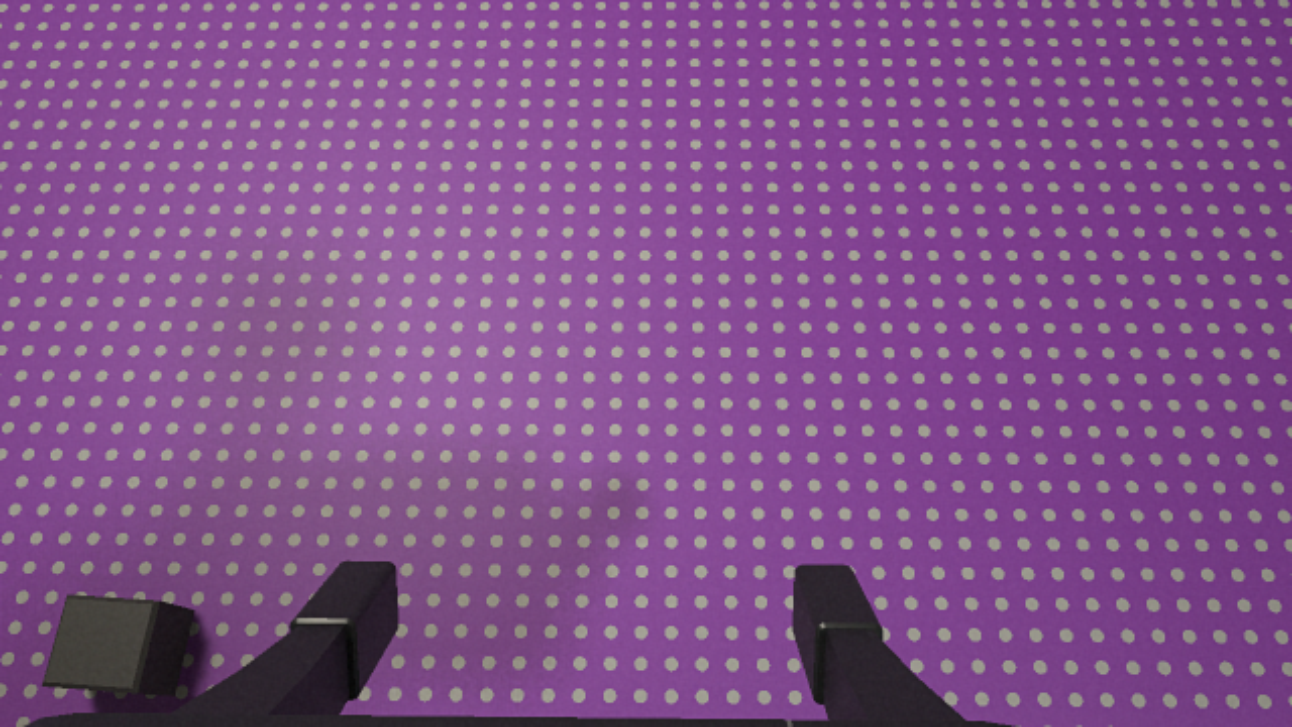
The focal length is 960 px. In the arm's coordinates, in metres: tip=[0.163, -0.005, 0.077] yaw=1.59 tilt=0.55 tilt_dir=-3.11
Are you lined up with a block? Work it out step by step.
Block: pixel (120, 645)
Where the gripper would land: (619, 647)
Gap right in the image ≈ -0.123 m
Gap up in the image ≈ -0.002 m
Image right, in the arm's axes = (cos(yaw), sin(yaw)) = (cos(1.59), sin(1.59)) = (-0.019, 1.000)
Image up, in the arm's axes = (-sin(yaw), cos(yaw)) = (-1.000, -0.019)
Move = gap right × image right + gap up × image up = -0.123 × (-0.019, 1.000) + (-0.002) × (-1.000, -0.019) = (0.004, -0.123) m
Goal = tip + move = (0.163, -0.005) + (0.004, -0.123) = (0.167, -0.128) m
Length of the move = √(0.004² + (-0.123)²) = 0.123 m
Lined up (within 0.02 m)? 0.123 ≥ 0.02, so no
